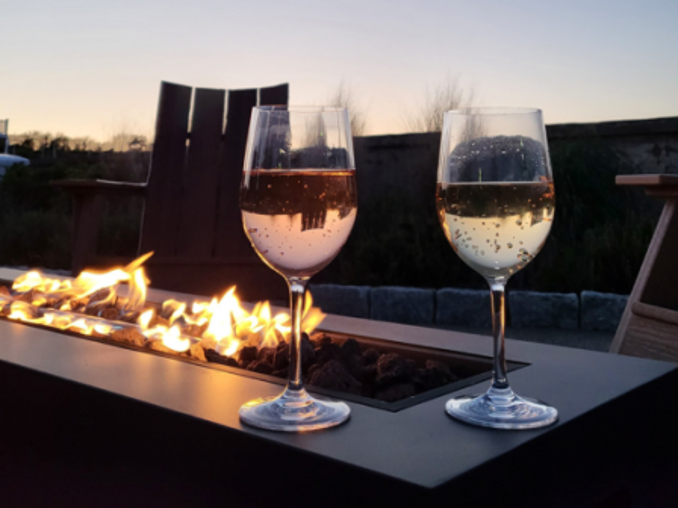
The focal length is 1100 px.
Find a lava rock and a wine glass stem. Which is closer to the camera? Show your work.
Lava rock: pixel (335, 378), depth ~ 96.1 cm
Wine glass stem: pixel (295, 333), depth ~ 79.8 cm
Compare the depths: 79.8 < 96.1
Closer: wine glass stem
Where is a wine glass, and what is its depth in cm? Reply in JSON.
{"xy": [298, 230], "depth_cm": 78.1}
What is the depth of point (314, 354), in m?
1.08
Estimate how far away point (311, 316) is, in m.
1.23
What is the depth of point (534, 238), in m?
0.81
